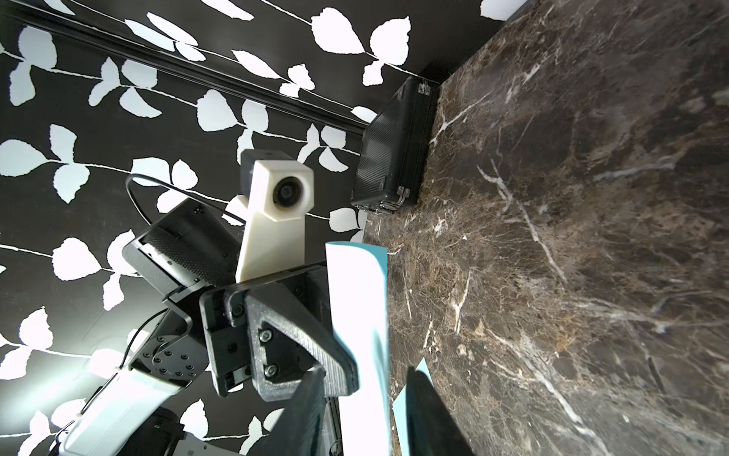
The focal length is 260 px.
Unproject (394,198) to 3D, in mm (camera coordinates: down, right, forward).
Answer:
(-59, 59, 451)

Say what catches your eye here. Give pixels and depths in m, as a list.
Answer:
- black case (394, 150): 0.447 m
- paper (355, 300): 0.114 m

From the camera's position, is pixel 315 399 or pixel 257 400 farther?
pixel 257 400

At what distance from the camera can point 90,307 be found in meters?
0.64

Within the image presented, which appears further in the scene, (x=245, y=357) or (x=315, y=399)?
(x=245, y=357)

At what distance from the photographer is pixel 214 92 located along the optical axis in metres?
0.69

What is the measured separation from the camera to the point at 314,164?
30.06 inches

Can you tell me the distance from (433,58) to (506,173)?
0.29 meters

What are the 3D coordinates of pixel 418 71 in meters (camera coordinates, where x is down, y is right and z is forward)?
(-0.291, 0.111, 0.490)

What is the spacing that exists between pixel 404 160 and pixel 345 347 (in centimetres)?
37.3

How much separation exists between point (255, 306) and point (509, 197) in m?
0.25

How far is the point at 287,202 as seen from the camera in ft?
0.51

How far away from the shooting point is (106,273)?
64.7 cm

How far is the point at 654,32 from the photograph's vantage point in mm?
173

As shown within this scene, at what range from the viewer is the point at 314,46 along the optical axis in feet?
1.63

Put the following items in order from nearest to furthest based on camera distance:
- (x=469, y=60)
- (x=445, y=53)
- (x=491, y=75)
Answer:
(x=491, y=75) → (x=469, y=60) → (x=445, y=53)

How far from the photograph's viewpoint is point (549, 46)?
252 mm

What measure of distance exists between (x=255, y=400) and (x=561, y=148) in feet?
2.93
